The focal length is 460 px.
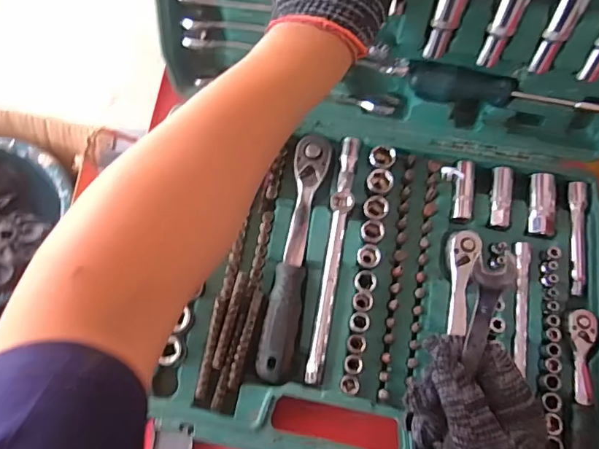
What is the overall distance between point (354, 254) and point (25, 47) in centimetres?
203.8

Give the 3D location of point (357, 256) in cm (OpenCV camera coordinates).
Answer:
(5.6, 3.2, 45.4)

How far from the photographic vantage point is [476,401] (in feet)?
1.082

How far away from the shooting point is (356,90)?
498 millimetres

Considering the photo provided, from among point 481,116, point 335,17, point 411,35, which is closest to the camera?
point 335,17

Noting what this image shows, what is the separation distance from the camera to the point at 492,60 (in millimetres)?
437

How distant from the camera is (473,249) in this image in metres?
0.455

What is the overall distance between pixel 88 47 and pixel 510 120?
2.019 m

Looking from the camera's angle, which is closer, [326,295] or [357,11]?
[357,11]

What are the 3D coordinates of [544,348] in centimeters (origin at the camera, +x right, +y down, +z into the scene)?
(22.2, 11.3, 43.7)

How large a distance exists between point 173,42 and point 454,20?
264 mm

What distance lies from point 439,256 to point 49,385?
0.373 metres

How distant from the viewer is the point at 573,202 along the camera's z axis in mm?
487

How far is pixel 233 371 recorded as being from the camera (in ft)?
1.354

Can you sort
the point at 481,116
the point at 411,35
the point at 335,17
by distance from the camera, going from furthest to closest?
the point at 481,116, the point at 411,35, the point at 335,17

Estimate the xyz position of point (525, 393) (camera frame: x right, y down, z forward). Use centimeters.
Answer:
(15.8, 11.9, 33.7)

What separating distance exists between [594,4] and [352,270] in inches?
11.83

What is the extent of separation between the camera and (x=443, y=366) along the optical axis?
0.346m

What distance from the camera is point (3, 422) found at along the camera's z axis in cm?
16.7

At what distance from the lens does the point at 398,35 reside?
0.431 metres

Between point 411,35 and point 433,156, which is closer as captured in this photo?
point 411,35

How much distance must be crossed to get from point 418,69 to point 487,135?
102mm

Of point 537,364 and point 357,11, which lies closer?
point 357,11
